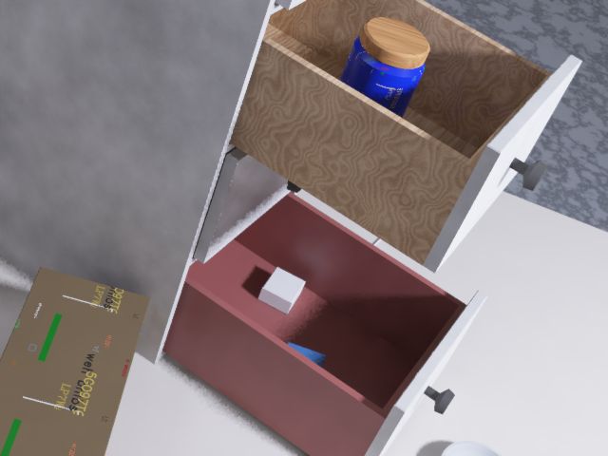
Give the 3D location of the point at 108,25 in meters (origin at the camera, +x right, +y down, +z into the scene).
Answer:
(-0.167, -0.173, 0.847)

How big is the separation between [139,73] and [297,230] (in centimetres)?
33.8

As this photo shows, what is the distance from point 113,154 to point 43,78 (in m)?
0.10

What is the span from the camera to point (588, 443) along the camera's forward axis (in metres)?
1.14

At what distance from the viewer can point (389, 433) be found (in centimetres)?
92.0

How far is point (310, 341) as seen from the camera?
3.626 feet

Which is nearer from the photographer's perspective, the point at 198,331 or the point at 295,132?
the point at 295,132

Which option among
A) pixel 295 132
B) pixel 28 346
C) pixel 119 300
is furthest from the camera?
pixel 119 300

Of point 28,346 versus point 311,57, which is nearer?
point 28,346

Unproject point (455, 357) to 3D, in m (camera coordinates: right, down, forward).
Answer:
(0.179, 0.153, 1.174)

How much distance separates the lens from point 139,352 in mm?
1033

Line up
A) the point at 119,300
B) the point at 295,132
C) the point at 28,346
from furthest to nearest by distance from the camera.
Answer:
1. the point at 119,300
2. the point at 28,346
3. the point at 295,132

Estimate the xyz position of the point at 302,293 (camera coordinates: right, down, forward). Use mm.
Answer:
(-2, 76, 1159)

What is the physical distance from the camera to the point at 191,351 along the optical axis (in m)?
1.01

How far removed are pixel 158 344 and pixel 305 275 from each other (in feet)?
0.72

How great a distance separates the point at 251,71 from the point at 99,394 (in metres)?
0.32

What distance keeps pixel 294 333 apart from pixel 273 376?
0.470 feet

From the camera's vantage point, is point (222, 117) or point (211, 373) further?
point (211, 373)

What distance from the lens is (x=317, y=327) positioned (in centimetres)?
112.5

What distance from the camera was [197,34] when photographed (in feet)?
2.64

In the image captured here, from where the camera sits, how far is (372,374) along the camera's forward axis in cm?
109.7

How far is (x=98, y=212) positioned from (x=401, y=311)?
1.178ft

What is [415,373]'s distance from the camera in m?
0.97
